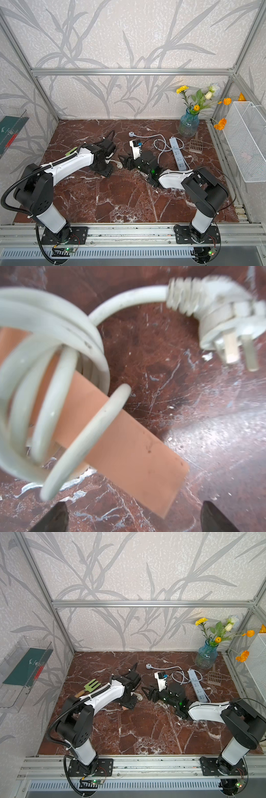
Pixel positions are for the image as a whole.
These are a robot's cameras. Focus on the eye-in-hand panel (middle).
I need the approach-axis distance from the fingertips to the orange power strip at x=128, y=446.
0.9 centimetres.
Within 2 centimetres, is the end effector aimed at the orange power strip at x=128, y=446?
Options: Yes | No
No
